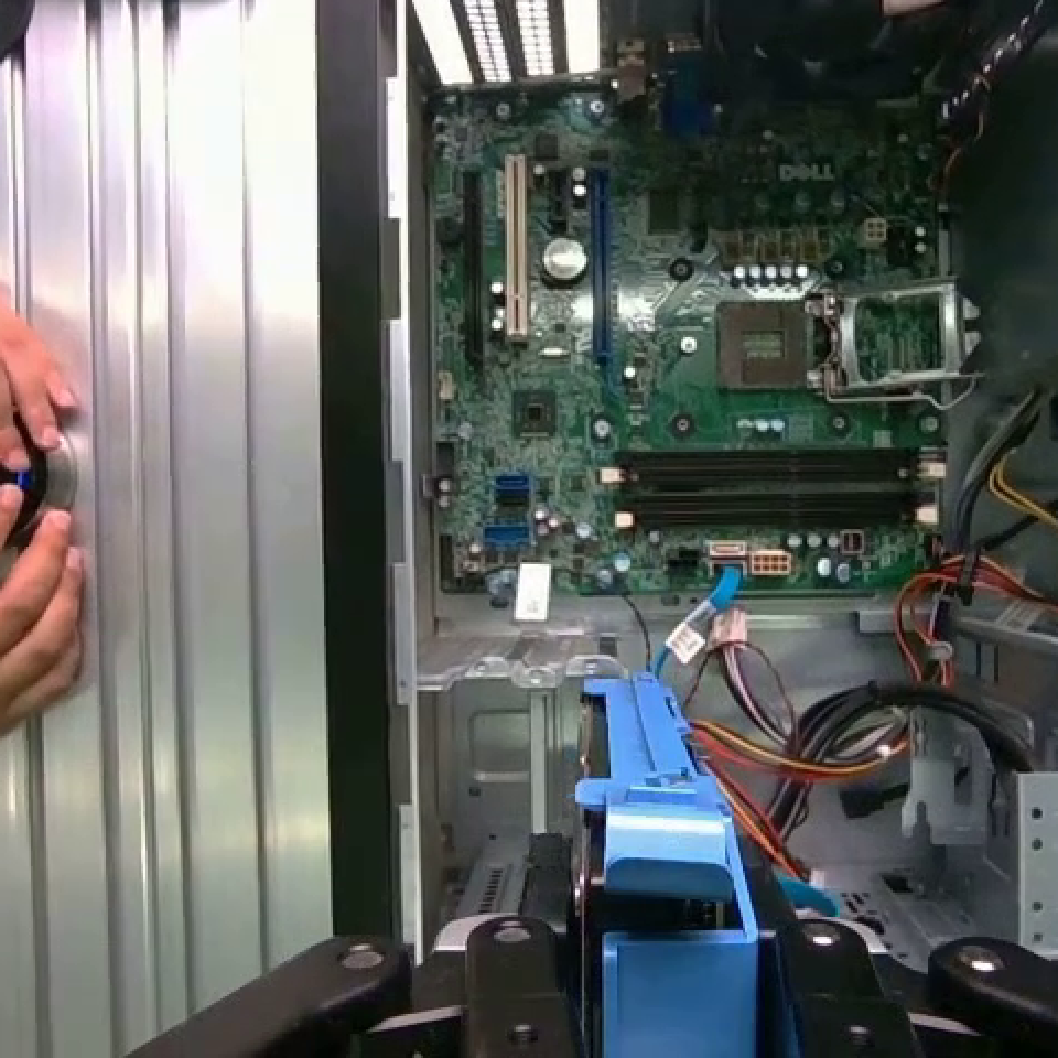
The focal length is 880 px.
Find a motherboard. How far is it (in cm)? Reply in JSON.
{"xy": [640, 435], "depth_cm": 41.7}
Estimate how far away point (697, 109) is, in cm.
40.4
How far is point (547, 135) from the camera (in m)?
0.414
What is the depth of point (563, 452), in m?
0.417
